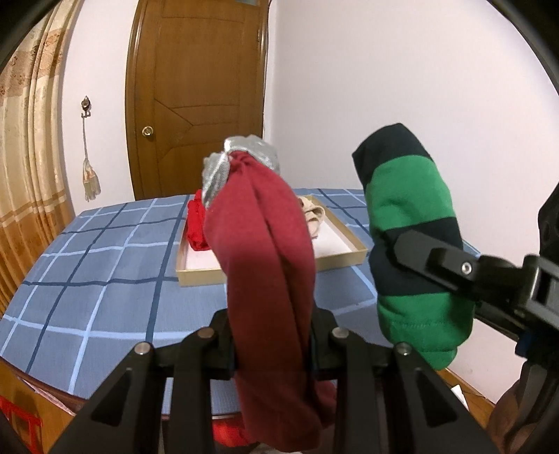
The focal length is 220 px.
Say the depth of the silver-grey waistband at (258,151). 4.0 inches.
depth of the blue checked cover at (105,265) 11.8 inches.
What's the distance to the wooden door at (199,98) from the camera position? 40.7 inches.
Next, the distance between the blue checked cover at (105,265) and the silver-grey waistband at (258,151). 14.6 inches.
I want to know how far the point at (120,89) is from the camera. 28.5 inches.
Distance of the point at (309,355) from the lens? 2.9 inches.
